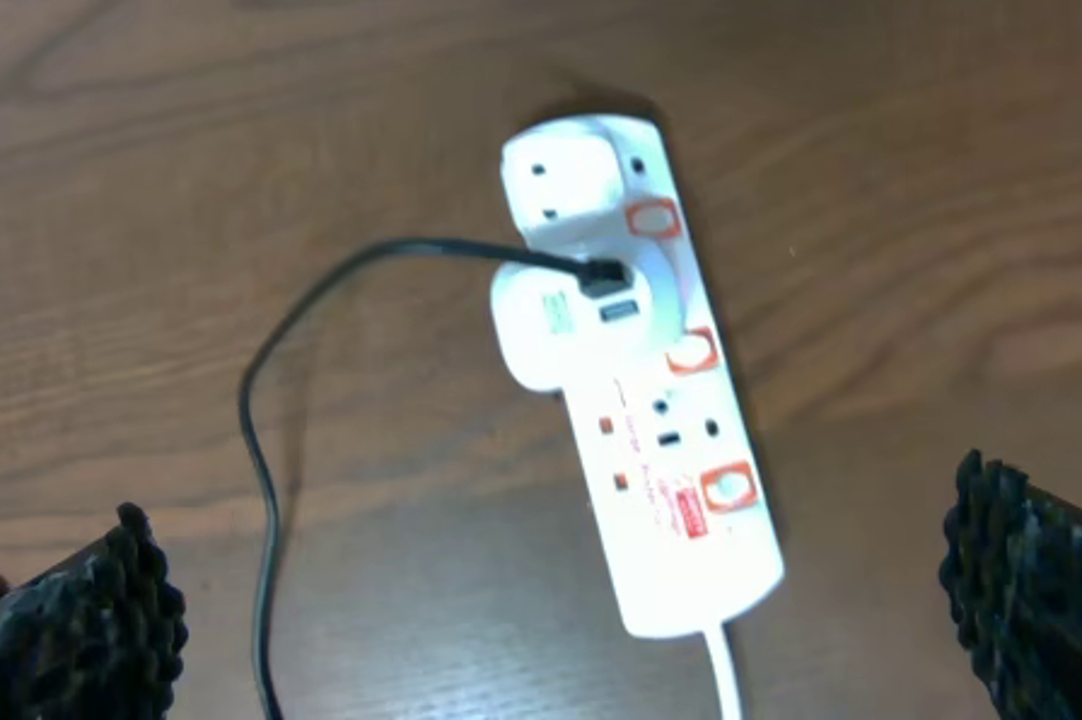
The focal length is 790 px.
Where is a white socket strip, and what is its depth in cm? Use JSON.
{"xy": [621, 349], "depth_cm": 28.2}
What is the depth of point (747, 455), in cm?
30.8
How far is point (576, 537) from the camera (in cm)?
33.2
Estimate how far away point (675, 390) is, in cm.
30.9
